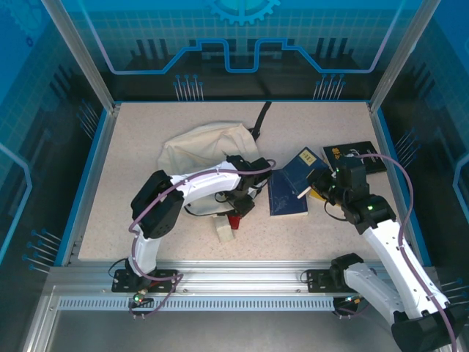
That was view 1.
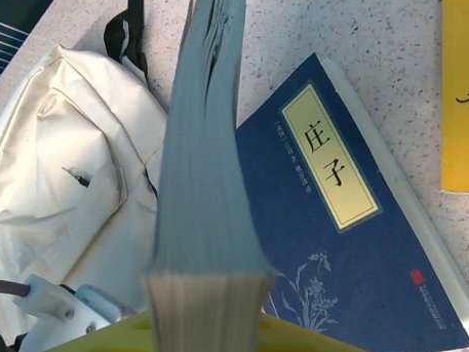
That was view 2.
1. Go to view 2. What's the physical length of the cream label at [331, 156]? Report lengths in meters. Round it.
about 0.09 m
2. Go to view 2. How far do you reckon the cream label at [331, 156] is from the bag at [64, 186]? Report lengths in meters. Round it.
about 0.31 m
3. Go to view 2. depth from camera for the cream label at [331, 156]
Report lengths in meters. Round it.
about 0.25 m
